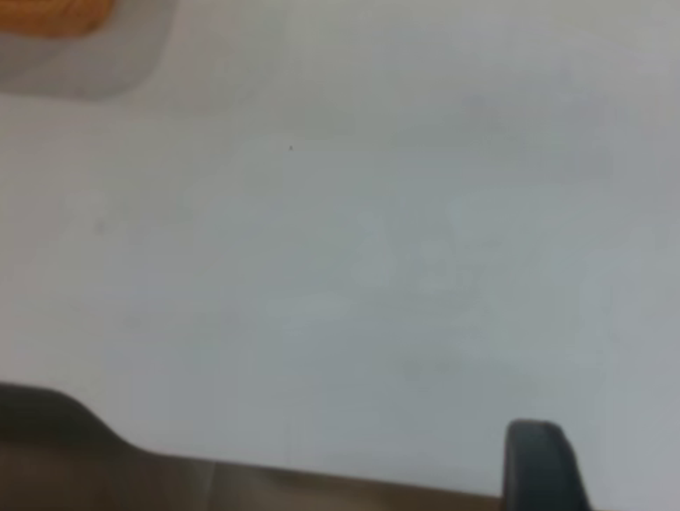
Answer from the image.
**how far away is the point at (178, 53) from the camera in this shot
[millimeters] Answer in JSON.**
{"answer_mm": 479}

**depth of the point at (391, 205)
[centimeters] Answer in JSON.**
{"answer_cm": 46.1}

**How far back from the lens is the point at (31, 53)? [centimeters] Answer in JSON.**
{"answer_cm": 47.7}

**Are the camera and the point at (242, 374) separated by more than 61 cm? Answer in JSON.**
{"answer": false}

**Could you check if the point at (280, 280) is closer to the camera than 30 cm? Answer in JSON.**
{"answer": false}

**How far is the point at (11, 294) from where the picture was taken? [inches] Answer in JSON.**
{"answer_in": 17.6}

